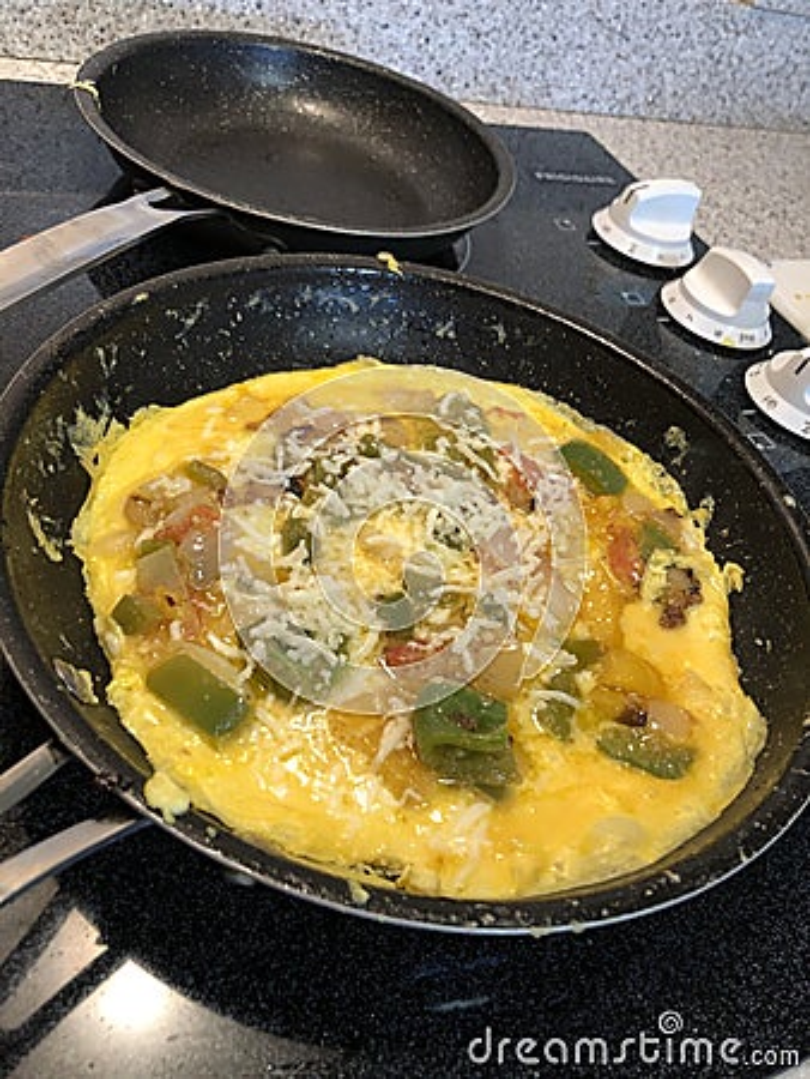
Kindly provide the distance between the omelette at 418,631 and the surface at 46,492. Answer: about 13.1 centimetres
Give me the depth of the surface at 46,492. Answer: about 59.3 centimetres
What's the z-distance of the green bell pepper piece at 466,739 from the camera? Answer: about 55.9 centimetres
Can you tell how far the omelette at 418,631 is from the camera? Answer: about 59.9 centimetres
